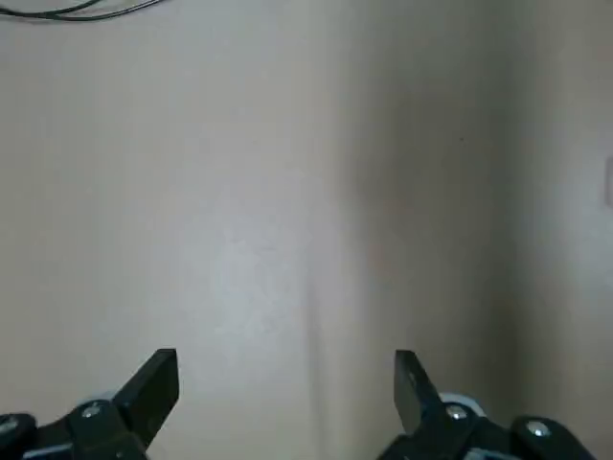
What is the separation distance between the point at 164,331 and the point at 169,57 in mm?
461

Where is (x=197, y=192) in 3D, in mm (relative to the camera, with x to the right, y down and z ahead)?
(-185, -72, 623)

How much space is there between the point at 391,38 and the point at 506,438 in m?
0.630

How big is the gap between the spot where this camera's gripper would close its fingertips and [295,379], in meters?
0.546

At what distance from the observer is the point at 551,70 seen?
23.78 inches

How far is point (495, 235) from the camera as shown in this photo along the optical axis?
0.634 metres

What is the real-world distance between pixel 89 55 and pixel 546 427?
736 millimetres

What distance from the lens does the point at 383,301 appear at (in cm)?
64.7

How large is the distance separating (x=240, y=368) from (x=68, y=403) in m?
0.319

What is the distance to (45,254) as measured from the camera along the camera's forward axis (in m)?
0.632

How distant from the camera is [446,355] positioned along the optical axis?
65.9cm

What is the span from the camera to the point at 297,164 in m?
0.619

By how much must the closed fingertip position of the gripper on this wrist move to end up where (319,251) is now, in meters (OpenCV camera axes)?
(0.027, -0.023, 0.480)

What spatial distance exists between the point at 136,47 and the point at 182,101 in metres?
0.111

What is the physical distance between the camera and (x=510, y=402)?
2.203 ft

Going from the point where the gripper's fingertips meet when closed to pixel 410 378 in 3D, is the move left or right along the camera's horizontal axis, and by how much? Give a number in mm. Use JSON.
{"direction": "right", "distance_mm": 40}

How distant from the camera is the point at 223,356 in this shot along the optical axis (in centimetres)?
65.6

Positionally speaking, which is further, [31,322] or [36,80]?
[31,322]

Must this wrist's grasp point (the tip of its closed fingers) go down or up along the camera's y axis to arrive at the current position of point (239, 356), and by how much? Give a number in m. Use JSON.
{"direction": "down", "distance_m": 0.164}

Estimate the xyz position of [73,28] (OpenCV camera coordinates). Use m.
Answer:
(-0.377, -0.332, 0.591)

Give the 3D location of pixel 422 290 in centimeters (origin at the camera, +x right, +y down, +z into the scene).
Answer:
(19.9, 9.6, 64.5)

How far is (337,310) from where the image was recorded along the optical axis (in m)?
0.648

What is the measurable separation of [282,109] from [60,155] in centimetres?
37.6
